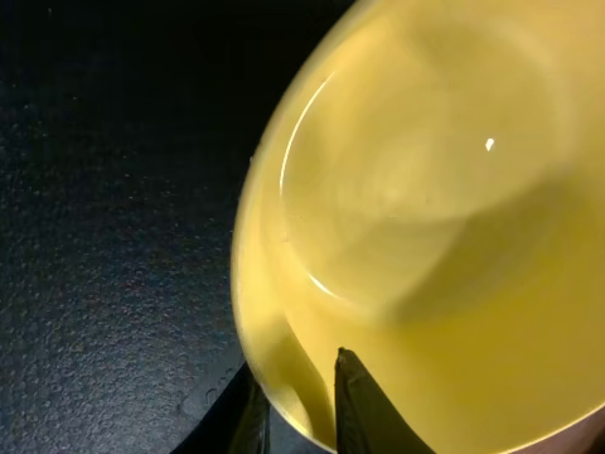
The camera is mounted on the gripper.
> The spot at pixel (13, 158) is how far from the camera? A rough figure will do.
10 cm
> What's the straight distance from the spot at pixel (493, 160) over to the spot at pixel (323, 280)? A rough figure will do.
6 cm
> Find the depth of the spot at pixel (136, 260). A rough figure will do.
12 cm
> I'd like to know which is nearer the camera: the spot at pixel (0, 68) or the spot at pixel (43, 288).
The spot at pixel (0, 68)
